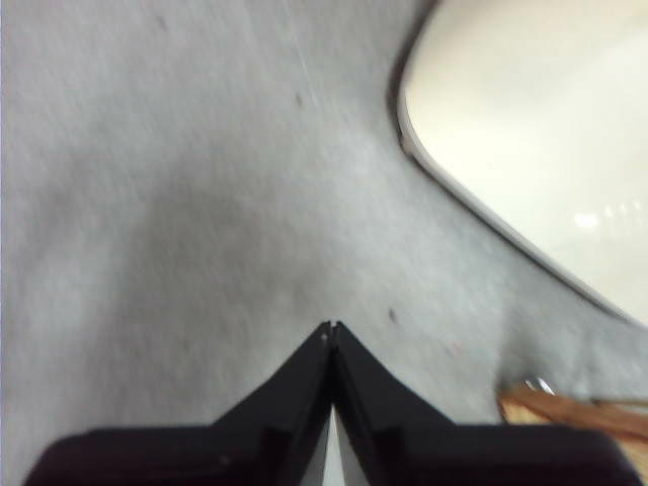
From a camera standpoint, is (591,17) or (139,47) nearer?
(591,17)

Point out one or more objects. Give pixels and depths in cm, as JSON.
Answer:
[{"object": "bread", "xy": [567, 413], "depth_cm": 22.2}]

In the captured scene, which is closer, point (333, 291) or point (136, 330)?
point (136, 330)

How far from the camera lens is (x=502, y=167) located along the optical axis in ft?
0.729

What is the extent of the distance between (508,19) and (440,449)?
7.26 inches

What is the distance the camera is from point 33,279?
170 mm

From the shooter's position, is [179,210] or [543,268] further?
[543,268]

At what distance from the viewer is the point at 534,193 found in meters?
0.227

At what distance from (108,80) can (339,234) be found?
12.3 cm

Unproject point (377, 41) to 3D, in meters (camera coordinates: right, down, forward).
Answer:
(0.027, -0.120, 0.272)

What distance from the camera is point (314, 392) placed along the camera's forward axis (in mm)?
92

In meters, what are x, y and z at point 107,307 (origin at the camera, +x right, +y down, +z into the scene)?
(-0.087, 0.025, 0.179)

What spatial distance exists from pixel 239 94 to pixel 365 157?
0.072 metres

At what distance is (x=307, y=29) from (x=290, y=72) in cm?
3.1

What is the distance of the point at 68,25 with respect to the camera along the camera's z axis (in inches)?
7.69

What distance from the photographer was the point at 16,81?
0.596ft

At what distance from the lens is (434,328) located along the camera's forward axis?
0.804 ft

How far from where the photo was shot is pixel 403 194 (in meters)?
0.255
